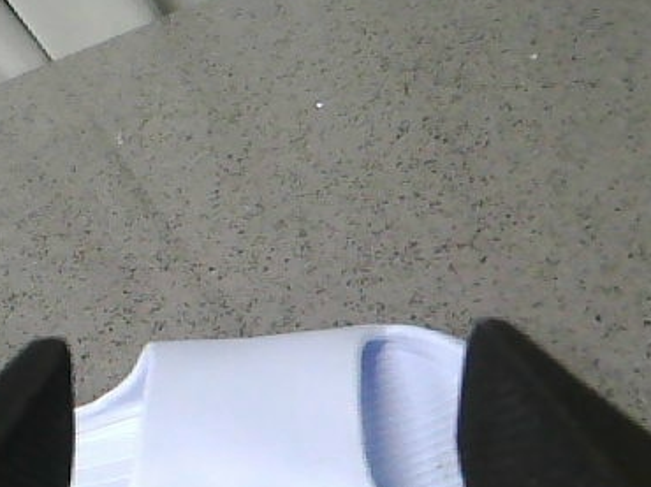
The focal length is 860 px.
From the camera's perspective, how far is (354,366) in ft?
0.996

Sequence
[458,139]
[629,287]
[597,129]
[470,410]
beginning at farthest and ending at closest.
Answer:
[458,139], [597,129], [629,287], [470,410]

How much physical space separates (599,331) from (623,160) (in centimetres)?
8.5

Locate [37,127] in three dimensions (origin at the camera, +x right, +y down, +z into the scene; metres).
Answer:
(-0.201, -0.081, 0.587)

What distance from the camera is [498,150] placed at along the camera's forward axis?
1.313 ft

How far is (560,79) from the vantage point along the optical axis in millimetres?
416

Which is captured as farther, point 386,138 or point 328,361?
point 386,138

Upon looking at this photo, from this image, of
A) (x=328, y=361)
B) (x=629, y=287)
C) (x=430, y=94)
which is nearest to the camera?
(x=328, y=361)

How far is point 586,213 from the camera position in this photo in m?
0.359

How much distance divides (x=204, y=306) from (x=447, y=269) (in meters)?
0.116

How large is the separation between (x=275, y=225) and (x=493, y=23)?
165 millimetres

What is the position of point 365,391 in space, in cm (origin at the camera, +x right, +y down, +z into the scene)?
(1.3, 5.0, 30.4)

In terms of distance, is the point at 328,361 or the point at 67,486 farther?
the point at 328,361

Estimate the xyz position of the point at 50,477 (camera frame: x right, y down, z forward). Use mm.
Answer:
(-32, 27, 101)

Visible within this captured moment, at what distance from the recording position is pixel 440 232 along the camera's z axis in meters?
0.381

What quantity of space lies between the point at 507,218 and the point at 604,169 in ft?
0.147

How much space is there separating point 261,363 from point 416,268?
0.308 feet

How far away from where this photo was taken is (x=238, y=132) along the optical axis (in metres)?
0.490

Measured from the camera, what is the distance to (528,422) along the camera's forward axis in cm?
9.4

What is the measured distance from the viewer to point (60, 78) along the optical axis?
622 millimetres

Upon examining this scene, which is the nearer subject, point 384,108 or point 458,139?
point 458,139

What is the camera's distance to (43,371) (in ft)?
0.330

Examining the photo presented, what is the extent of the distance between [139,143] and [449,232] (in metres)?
0.229
